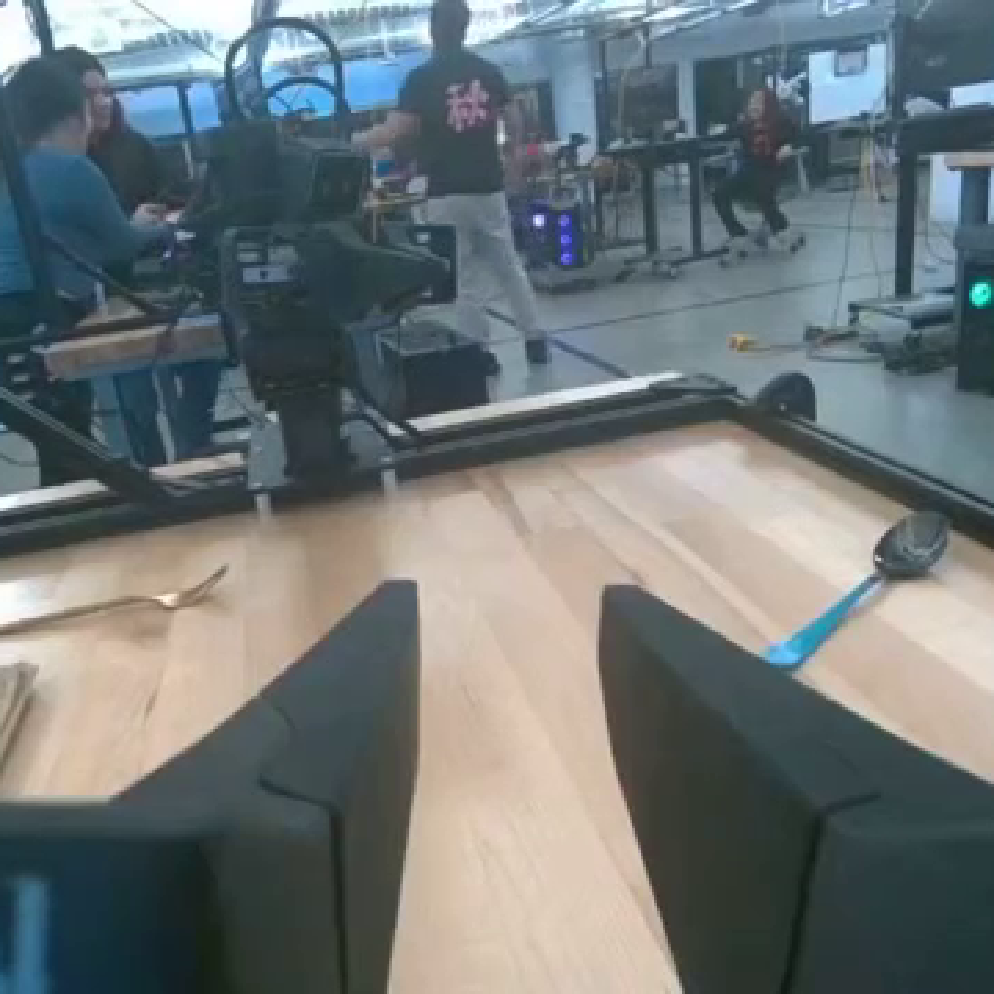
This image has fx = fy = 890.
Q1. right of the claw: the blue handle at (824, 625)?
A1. yes

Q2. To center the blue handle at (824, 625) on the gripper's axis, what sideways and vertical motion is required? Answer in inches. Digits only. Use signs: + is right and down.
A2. (8.1, 6.7)

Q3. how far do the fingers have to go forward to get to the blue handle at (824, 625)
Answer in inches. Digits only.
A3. 12.4

